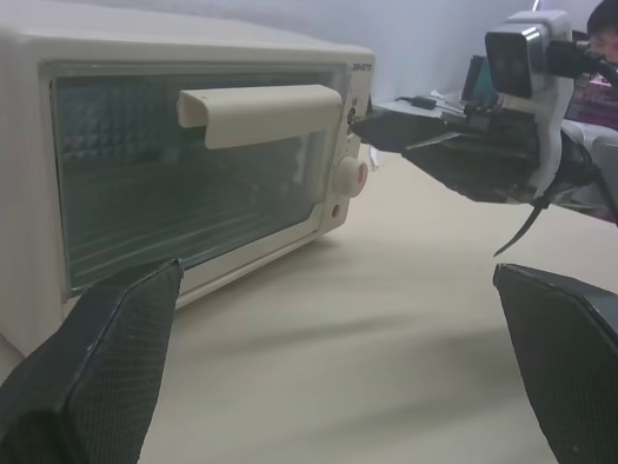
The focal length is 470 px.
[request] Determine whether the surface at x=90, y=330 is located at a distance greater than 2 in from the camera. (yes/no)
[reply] yes
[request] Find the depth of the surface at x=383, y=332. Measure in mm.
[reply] 335 mm
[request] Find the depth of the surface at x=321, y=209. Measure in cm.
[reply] 40.4 cm
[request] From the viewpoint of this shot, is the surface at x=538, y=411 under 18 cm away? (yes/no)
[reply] yes
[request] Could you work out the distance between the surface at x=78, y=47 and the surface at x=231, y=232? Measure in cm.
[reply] 16.7 cm
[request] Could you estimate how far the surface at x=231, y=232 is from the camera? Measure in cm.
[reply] 33.5 cm
